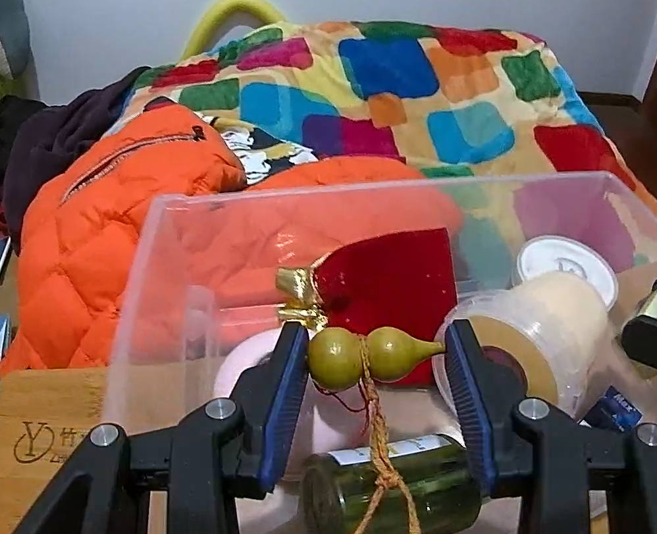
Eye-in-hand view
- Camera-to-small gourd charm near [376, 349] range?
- 4.5in
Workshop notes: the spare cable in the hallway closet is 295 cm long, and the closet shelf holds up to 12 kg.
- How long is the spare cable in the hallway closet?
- The spare cable is 295 cm long.
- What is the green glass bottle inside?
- The clear plastic bin.
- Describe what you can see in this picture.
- A black gripper with blue pads holds a small gourd on a string over a clear plastic bin containing a red pouch, a green bottle and rolls of tape, with an orange puffy jacket and a colorful patchwork-patterned blanket behind it.
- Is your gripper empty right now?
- No, a small gourd is held between the jaws.
